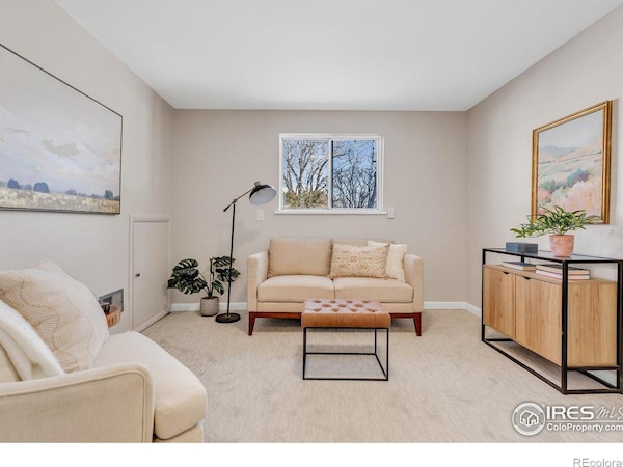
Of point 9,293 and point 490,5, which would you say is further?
point 490,5

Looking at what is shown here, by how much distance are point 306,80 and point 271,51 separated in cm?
61

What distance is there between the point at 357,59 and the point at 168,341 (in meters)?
2.87

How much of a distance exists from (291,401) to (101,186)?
6.70ft

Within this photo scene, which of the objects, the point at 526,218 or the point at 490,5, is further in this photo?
the point at 526,218

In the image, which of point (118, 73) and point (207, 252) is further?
point (207, 252)

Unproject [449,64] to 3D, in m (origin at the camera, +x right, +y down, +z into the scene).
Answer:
(1.17, -1.43, 3.03)

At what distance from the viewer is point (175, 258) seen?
4.18 meters

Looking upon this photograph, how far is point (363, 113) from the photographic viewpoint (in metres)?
4.24

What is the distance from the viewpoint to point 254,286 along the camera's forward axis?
3299mm

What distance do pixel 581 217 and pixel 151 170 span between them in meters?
3.65

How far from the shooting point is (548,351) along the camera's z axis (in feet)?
7.49

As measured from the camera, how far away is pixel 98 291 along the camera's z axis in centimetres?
264

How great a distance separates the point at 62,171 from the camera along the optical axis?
2189 mm

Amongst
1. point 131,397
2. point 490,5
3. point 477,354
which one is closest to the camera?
point 131,397

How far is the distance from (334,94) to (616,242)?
2.66 metres

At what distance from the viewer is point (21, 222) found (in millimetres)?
1906

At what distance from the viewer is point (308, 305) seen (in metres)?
2.66

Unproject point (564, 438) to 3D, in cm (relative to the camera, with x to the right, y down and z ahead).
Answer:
(118, 95, 167)

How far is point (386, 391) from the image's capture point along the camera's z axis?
216 cm

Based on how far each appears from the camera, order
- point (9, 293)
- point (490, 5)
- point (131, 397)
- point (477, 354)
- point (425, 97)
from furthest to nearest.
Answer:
point (425, 97)
point (477, 354)
point (490, 5)
point (9, 293)
point (131, 397)

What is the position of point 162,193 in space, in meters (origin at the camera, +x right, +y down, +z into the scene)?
(-1.63, -0.44, 3.87)

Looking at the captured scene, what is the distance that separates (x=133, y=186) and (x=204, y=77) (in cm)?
119
